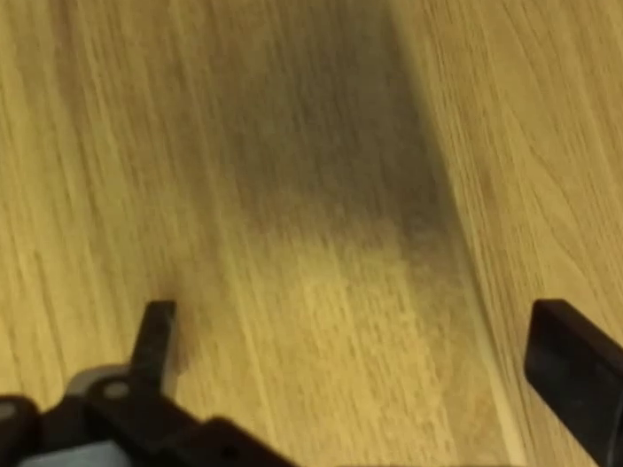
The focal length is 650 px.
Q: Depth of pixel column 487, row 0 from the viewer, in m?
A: That's 0.364m.
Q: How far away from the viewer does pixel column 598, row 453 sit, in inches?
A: Estimated at 5.5in.
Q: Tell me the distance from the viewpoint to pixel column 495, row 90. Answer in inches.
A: It's roughly 14.2in from the lens.
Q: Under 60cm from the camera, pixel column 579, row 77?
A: yes
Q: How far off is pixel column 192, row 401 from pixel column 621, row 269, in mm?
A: It comes to 283mm.
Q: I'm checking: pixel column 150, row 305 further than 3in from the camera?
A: yes
